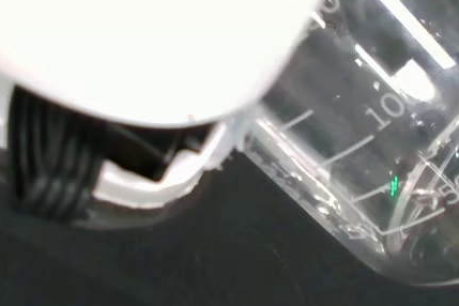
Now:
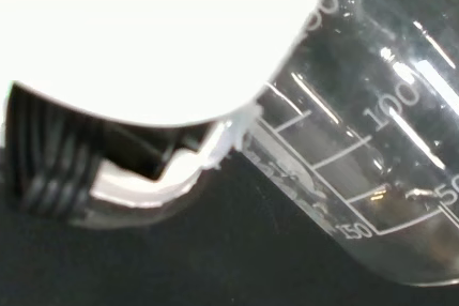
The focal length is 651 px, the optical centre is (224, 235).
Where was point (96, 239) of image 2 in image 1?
out of view
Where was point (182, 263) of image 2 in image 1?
out of view
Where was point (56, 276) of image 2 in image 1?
out of view
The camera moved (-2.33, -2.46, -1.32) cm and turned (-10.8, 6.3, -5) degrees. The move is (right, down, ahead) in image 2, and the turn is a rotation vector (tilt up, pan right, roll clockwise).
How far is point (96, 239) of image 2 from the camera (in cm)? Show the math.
Same point in image 1: out of view, so can't triangulate
Estimated depth ~ 26.2 cm
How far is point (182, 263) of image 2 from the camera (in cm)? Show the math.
Same point in image 1: out of view, so can't triangulate
Estimated depth ~ 27.9 cm
